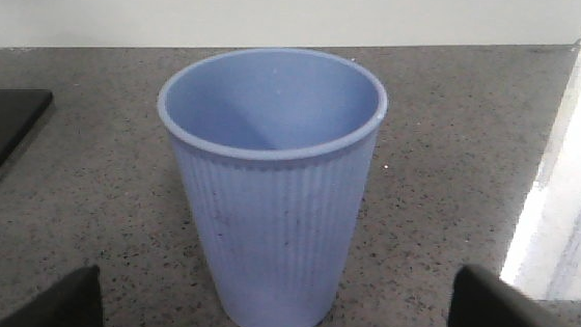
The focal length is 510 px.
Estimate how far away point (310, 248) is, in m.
0.185
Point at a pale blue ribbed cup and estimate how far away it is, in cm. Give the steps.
Location: (274, 128)
Edge pixels: (254, 48), (334, 295)
Apparent span = √((334 - 254)² + (295 - 48)²) = 260 px
Actual span ≈ 11.2 cm
Depth = focal length × actual span / apparent span = 510 × 11.2 / 260 = 22.0 cm
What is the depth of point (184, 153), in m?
0.169
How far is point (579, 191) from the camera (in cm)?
31.2
